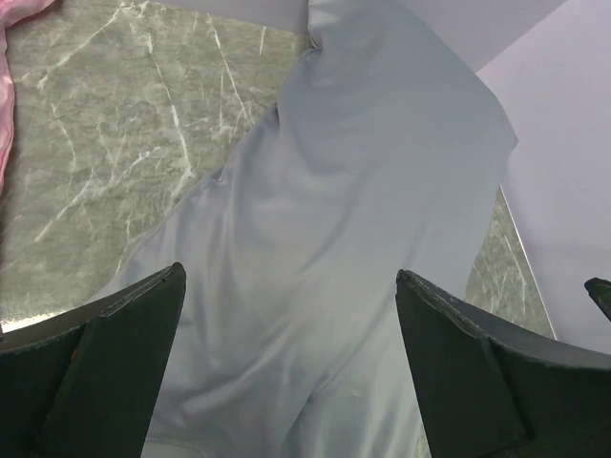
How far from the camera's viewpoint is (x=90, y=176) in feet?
1.336

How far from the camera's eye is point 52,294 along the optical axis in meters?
0.357

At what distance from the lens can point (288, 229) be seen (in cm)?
30.1

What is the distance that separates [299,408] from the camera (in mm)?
283

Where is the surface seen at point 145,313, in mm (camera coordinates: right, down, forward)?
(-49, 25, 114)

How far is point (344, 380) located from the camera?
29.3 centimetres

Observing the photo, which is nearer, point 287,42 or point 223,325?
point 223,325

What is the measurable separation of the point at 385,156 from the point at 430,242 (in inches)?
3.66

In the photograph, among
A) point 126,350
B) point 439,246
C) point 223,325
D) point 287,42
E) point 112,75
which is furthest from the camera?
point 287,42

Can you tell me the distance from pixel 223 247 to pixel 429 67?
362 mm

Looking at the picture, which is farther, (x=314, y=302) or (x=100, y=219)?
(x=100, y=219)

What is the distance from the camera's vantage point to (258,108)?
54.4 cm

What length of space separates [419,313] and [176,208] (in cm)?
26.2

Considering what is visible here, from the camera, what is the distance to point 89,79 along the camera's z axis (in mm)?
440

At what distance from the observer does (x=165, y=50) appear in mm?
501

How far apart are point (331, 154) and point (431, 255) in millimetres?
133

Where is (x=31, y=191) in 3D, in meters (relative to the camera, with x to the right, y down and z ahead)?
(-0.278, -0.041, 0.376)
